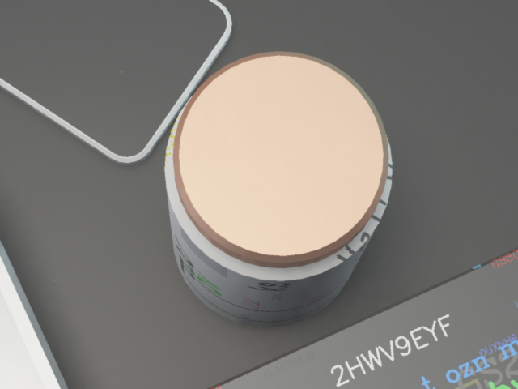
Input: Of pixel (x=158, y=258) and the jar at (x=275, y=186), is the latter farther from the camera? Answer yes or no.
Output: no
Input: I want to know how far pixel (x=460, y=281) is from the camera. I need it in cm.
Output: approx. 42.1 cm
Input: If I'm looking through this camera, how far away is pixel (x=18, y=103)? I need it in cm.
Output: approx. 70.7 cm
